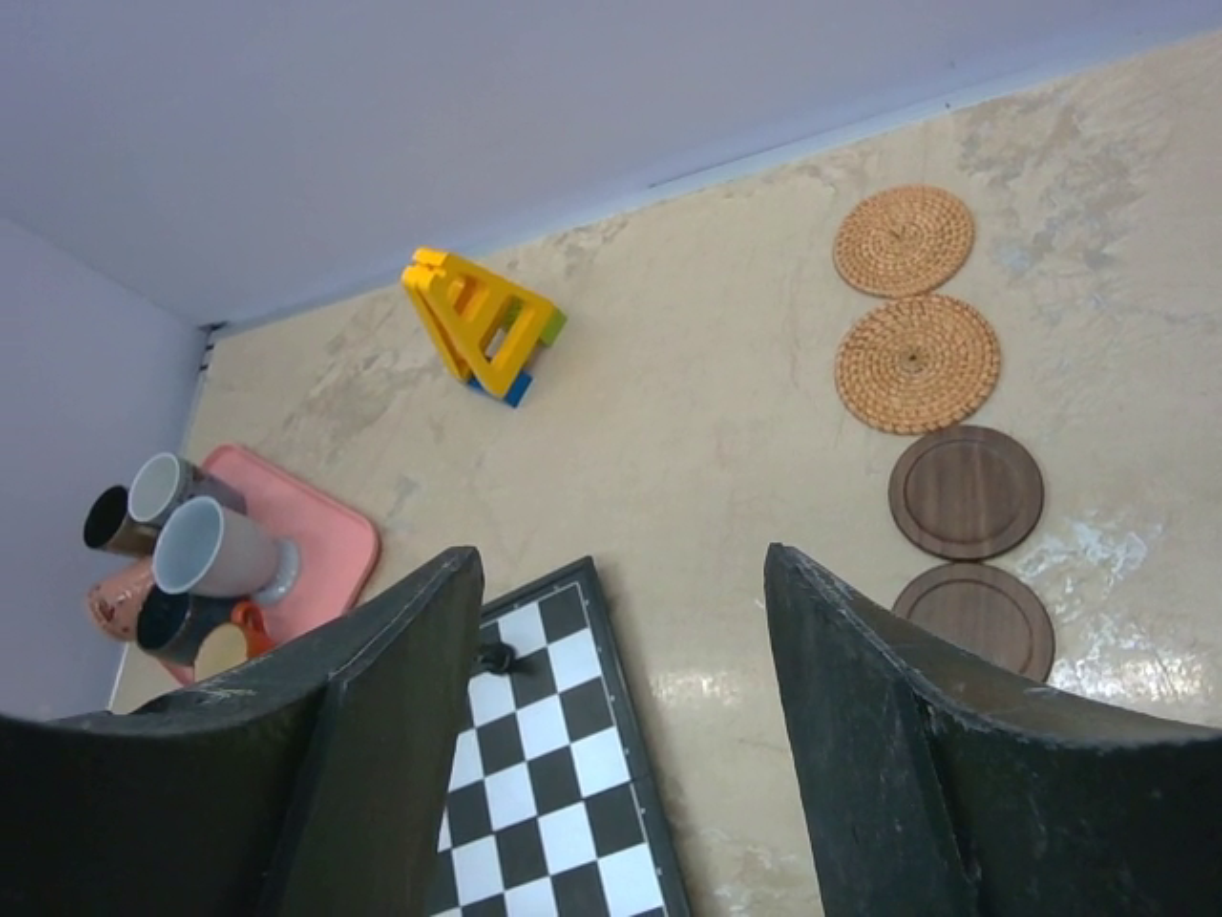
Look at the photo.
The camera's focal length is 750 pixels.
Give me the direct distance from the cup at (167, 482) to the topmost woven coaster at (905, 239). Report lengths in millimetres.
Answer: ~696 millimetres
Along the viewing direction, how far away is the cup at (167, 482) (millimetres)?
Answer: ~719 millimetres
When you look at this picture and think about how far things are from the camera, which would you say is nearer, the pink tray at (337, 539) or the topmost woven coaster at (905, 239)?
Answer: the topmost woven coaster
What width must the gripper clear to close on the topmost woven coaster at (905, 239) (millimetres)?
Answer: ~99 millimetres
